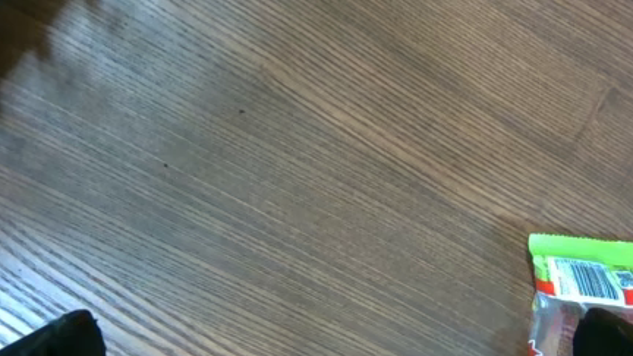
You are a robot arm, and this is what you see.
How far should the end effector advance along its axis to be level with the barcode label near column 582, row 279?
~13.2 cm
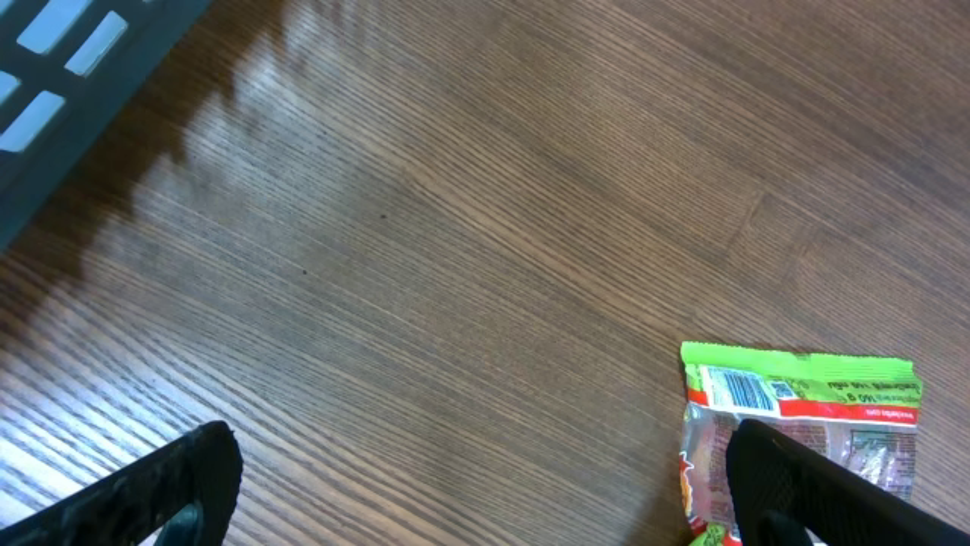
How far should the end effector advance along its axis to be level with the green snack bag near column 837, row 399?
~13.7 cm
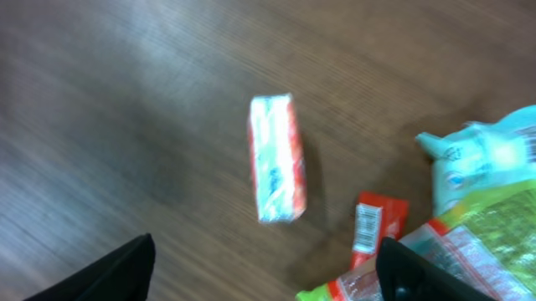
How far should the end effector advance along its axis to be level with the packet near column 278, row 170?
~6.3 cm
